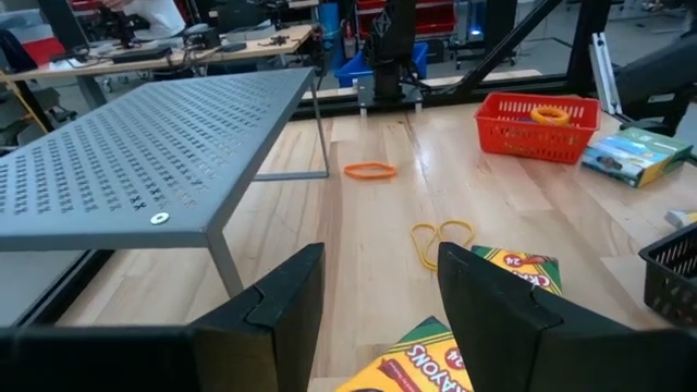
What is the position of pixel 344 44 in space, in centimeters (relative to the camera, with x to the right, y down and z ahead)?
(-6.6, -150.4, 340.6)

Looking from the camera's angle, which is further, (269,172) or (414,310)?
(269,172)

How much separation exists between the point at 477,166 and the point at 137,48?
7.303 ft

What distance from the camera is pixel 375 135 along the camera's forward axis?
0.623 m

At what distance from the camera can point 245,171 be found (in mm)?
233

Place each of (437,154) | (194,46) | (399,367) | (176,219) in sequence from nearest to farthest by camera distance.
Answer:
(176,219)
(399,367)
(437,154)
(194,46)

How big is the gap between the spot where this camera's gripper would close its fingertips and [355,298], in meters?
0.232

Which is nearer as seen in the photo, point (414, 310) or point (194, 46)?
point (414, 310)

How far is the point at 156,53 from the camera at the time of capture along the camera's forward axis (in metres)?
1.795

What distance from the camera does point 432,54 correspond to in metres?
3.490

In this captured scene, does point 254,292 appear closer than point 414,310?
Yes

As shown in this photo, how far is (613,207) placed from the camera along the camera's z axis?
0.394 metres

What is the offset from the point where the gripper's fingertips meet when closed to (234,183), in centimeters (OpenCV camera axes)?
(-8.2, -2.9, 10.7)

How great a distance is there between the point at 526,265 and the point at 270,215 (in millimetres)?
302

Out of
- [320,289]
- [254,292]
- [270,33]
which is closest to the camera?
[254,292]

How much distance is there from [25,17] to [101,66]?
0.664 metres

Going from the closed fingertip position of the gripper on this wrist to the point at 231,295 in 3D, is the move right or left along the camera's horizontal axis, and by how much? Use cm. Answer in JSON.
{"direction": "left", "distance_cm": 8.1}

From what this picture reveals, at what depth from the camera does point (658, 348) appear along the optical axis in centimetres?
3.8

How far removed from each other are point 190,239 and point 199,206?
0.075 ft

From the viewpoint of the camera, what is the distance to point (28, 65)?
1894mm

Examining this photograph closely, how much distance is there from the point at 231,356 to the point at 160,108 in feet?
1.264

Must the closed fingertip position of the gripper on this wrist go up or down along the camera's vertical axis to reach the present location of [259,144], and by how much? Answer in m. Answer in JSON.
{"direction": "up", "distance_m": 0.060}

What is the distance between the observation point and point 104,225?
19.1cm

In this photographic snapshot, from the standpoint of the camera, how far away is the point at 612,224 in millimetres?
371

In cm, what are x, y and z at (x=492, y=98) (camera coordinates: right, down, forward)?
(23.0, -16.4, 57.1)

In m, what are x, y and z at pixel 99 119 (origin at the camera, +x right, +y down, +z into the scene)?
(-0.254, -0.081, 0.351)

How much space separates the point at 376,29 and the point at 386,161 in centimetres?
25.5
